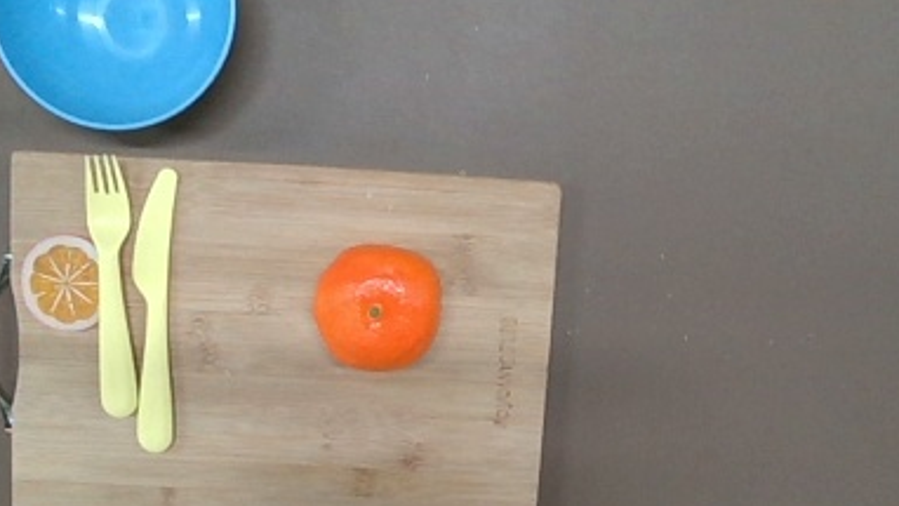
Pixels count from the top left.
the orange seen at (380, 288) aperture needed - 7.1 cm.
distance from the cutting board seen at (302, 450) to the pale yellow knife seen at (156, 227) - 16.3 cm.
